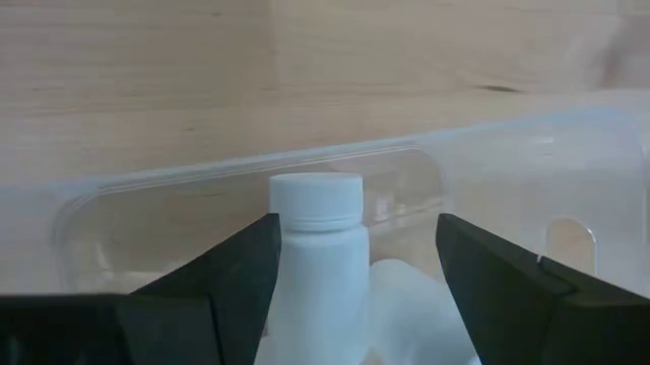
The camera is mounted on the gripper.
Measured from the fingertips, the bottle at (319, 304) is 2.9 cm away.
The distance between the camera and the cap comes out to 11.4 cm.
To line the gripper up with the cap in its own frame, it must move 1.0 cm up.
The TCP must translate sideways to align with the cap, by 1.3 cm to the left.
